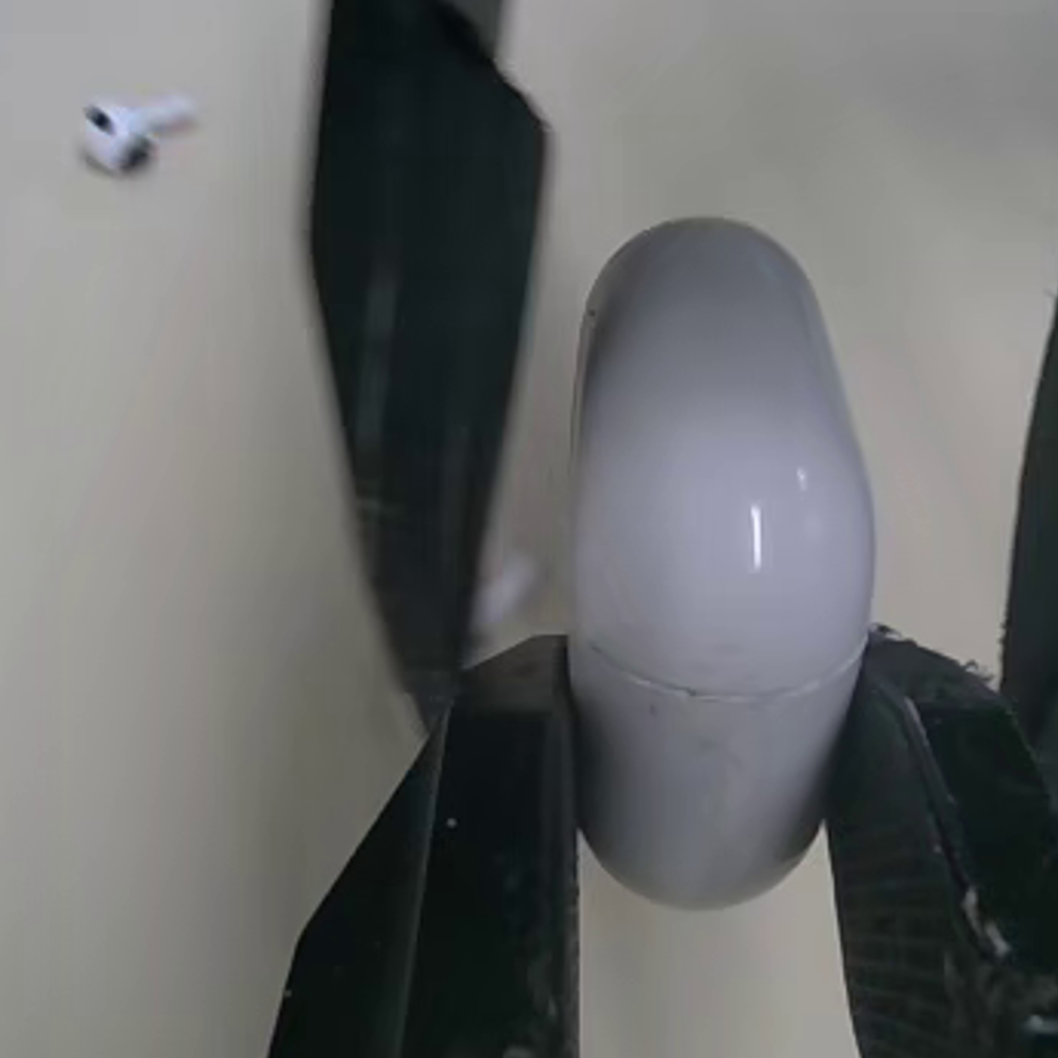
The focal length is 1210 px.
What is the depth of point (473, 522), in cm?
9.4
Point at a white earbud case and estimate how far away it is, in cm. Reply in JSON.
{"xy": [716, 541], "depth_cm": 7.5}
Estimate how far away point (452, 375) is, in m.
0.090
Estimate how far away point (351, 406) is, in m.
0.089
